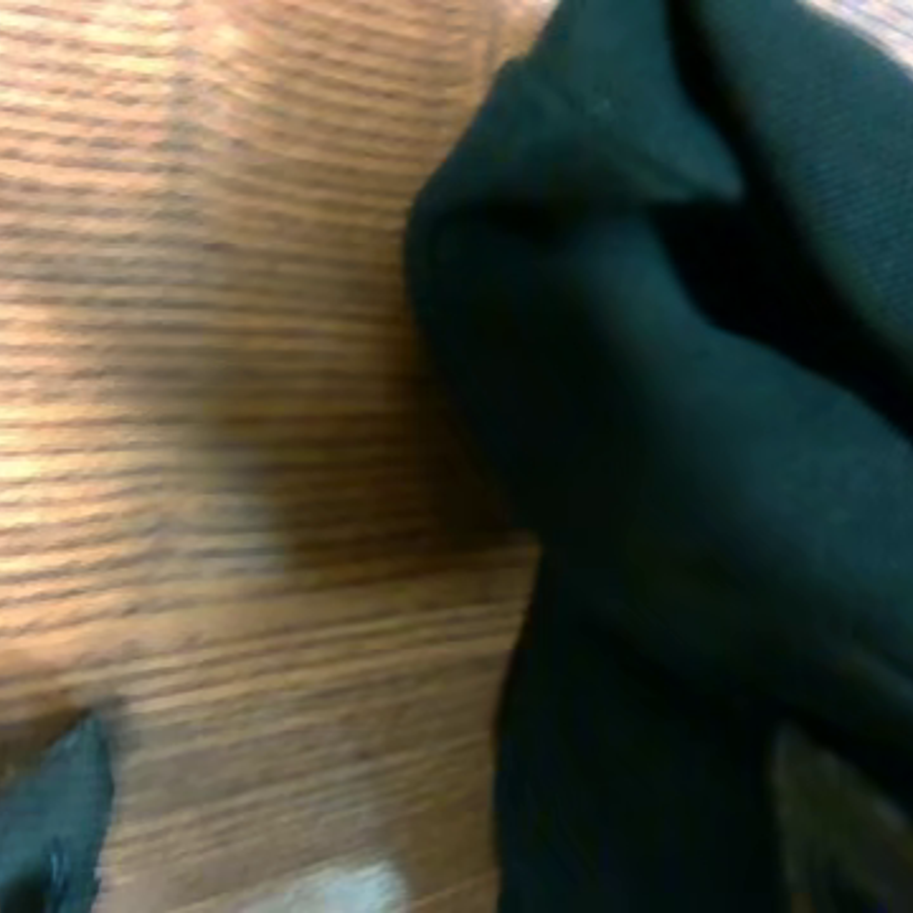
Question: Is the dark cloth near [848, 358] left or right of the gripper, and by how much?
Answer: It comes to 0.040m right.

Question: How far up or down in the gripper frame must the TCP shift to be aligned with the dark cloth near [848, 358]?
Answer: Offset is 0.045m up.

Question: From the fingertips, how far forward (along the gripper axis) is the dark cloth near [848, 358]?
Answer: About 0.006m along the axis.

